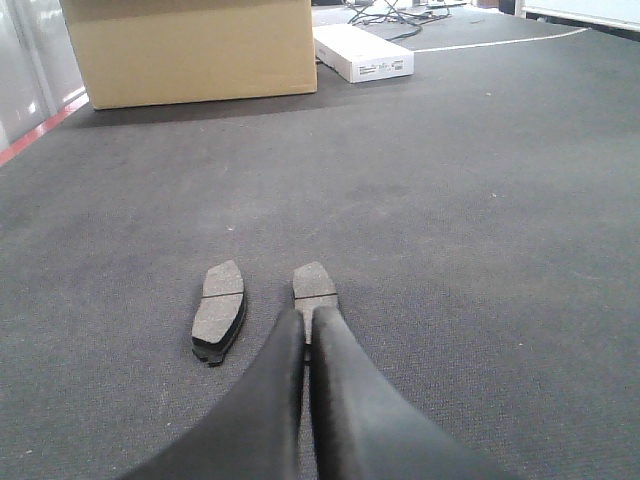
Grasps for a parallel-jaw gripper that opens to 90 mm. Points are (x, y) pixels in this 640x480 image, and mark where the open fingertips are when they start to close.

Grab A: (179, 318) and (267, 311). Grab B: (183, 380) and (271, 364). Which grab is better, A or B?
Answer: A

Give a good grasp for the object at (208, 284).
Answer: [[189, 311], [260, 304]]

